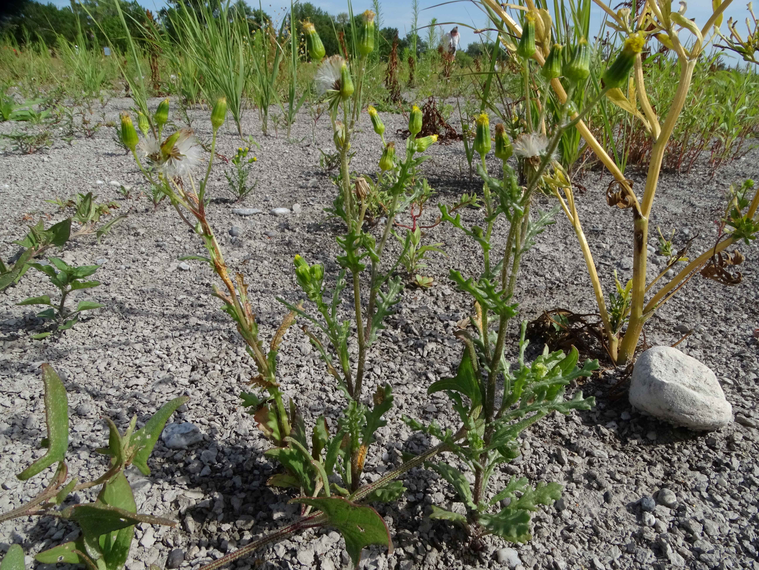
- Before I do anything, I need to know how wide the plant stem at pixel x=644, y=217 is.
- 0.8 cm.
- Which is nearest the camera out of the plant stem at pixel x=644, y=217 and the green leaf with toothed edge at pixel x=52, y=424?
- The green leaf with toothed edge.
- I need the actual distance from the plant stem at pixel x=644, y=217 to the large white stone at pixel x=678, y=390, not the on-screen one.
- 9.0 cm.
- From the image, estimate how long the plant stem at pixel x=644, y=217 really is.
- 16.4 cm.
